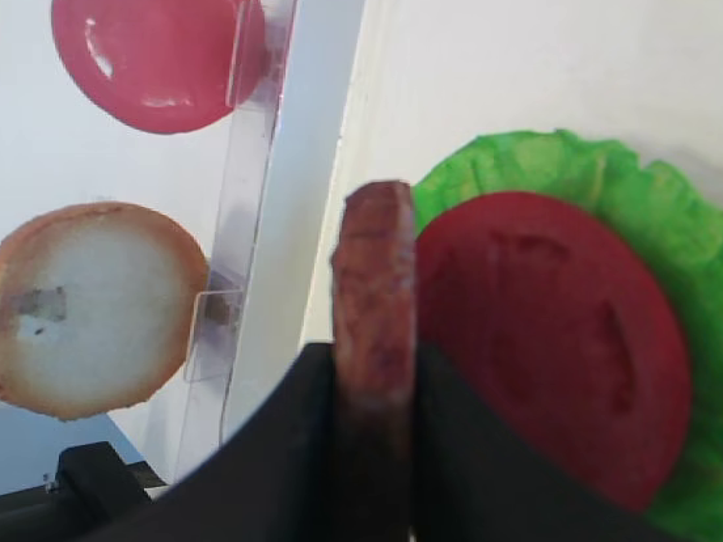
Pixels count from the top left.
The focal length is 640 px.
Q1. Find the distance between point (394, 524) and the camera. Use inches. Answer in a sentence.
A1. It's 3.8 inches away.

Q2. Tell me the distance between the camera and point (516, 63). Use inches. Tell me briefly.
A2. Looks like 7.3 inches.

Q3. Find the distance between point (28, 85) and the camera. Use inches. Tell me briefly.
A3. Close to 20.5 inches.

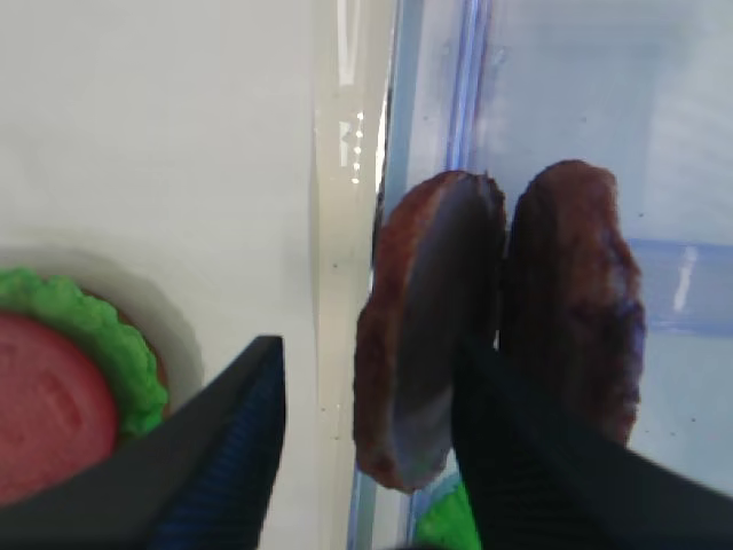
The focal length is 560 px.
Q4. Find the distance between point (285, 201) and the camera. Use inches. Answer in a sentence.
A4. It's 8.2 inches away.

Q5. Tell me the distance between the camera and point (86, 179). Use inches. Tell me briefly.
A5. Looks like 8.3 inches.

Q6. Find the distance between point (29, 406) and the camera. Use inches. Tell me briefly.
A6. Close to 7.9 inches.

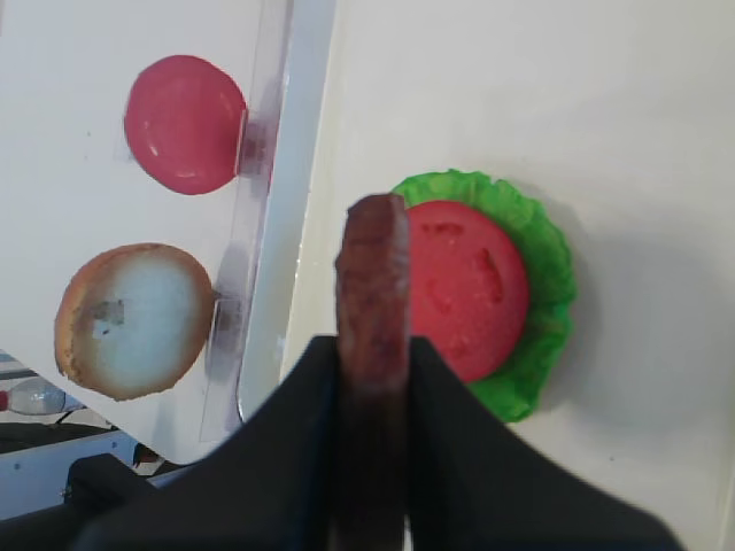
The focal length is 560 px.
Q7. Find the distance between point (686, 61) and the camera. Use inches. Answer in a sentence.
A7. It's 8.8 inches away.

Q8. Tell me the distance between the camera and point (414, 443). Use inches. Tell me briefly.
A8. Looks like 3.8 inches.

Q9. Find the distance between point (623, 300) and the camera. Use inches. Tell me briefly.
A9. Close to 9.2 inches.

